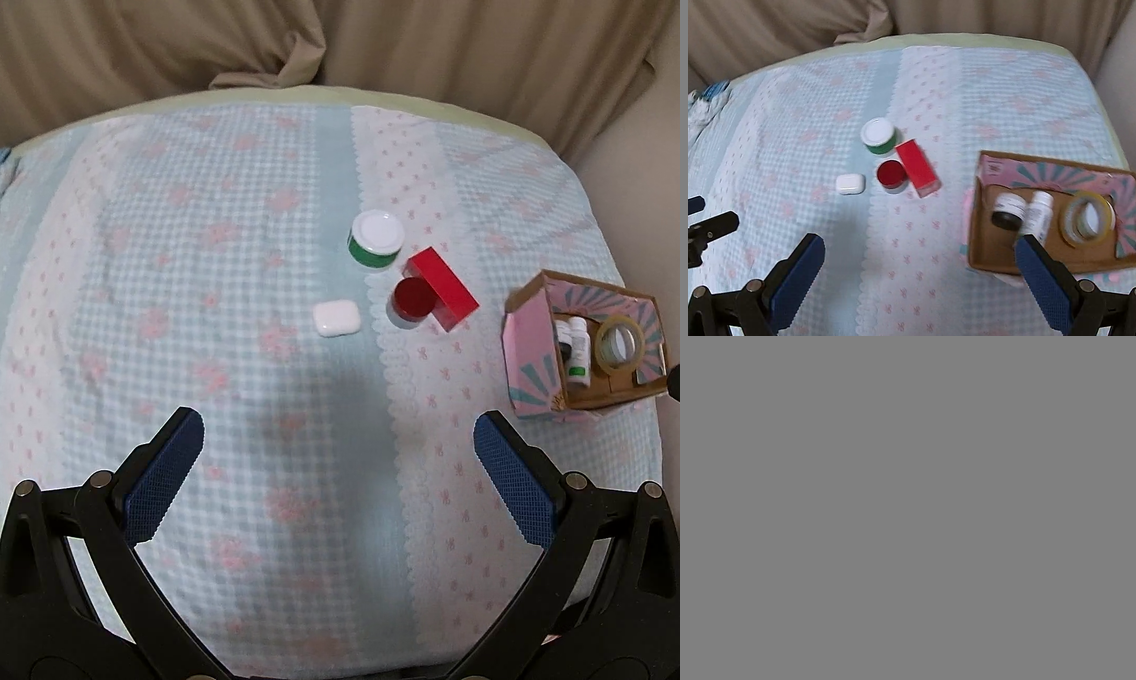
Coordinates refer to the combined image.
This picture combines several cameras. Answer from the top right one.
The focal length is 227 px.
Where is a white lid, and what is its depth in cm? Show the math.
Location: (879, 135)
Edges: (864, 143), (888, 120)
Size in the image = √((888 − 864)² + (143 − 120)²) = 33 px
True size ≈ 6.7 cm
Depth = focal length × true size ÷ size in the image = 227 × 6.7 ÷ 33 = 46.1 cm
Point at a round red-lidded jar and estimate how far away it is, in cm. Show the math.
Location: (892, 176)
Edges: (879, 182), (903, 167)
Size in the image = √((903 − 879)² + (182 − 167)²) = 28 px
True size ≈ 5.0 cm
Depth = focal length × true size ÷ size in the image = 227 × 5.0 ÷ 28 = 40.5 cm
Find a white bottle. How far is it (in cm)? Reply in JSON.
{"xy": [1039, 216], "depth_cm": 32.0}
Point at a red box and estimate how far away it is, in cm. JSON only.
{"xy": [918, 168], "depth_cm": 40.5}
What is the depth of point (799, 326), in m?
0.32
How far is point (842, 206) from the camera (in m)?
0.43
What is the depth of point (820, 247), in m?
0.10
